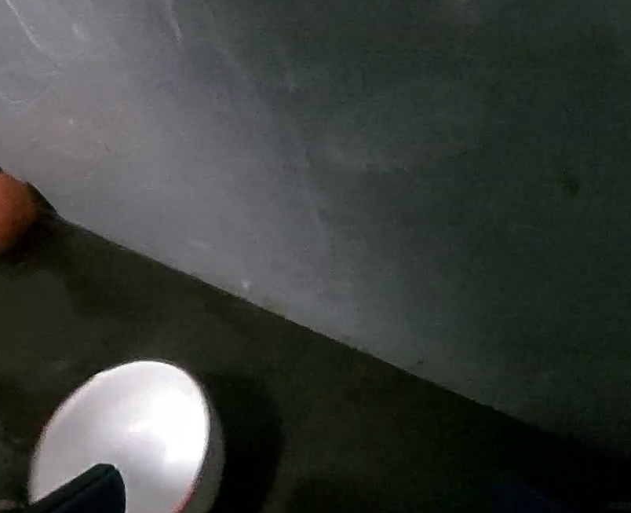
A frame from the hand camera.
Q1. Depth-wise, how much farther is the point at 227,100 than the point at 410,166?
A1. 2.9 centimetres

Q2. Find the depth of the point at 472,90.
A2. 10.7 centimetres

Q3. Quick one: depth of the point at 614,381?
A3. 13.8 centimetres

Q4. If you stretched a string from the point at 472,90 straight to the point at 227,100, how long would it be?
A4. 8.1 centimetres

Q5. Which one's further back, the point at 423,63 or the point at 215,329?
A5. The point at 215,329

